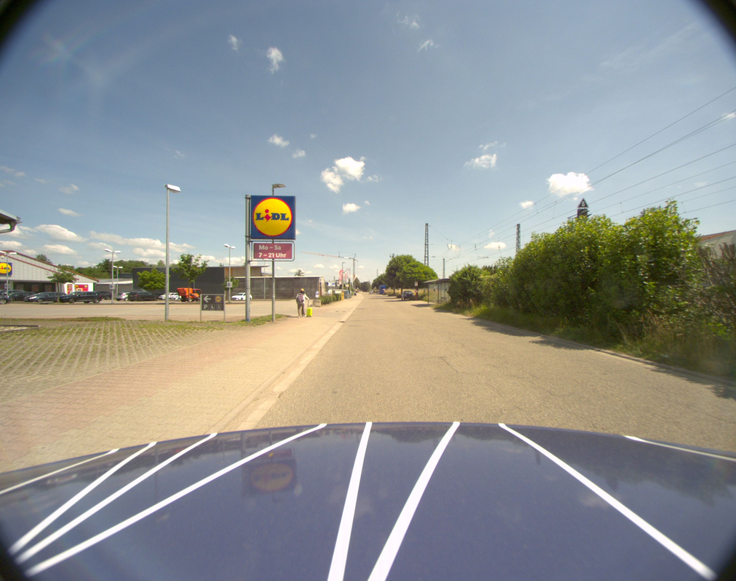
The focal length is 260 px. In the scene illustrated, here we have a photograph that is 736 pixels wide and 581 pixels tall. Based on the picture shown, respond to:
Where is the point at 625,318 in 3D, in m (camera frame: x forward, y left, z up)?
(6.16, -6.09, -0.60)

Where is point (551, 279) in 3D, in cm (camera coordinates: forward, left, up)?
(871, -614, 46)

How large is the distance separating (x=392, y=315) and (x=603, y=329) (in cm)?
1154

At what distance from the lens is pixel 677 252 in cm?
593

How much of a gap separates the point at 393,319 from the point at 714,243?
53.4 metres

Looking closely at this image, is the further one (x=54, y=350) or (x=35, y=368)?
(x=54, y=350)

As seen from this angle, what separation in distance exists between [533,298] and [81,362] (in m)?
13.5

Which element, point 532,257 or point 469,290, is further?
point 469,290

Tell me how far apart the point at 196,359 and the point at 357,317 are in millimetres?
10800

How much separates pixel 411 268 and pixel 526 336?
97.9ft

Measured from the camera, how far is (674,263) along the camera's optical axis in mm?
6016

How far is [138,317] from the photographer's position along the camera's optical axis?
53.1 ft

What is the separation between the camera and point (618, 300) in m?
6.37

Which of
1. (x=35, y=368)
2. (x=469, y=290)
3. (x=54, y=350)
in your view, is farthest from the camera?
(x=469, y=290)

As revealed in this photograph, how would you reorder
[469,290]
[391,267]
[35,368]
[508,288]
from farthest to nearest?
[391,267] > [469,290] > [508,288] > [35,368]

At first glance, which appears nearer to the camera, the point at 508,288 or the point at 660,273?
the point at 660,273

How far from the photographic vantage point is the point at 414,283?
126 feet

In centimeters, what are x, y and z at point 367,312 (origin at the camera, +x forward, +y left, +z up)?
(2046, 13, -149)

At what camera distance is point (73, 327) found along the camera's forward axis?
31.8ft

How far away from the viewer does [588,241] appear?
7.70m

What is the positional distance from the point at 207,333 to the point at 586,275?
1241 cm

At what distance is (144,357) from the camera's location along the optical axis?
20.1 ft

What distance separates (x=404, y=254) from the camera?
2244 inches
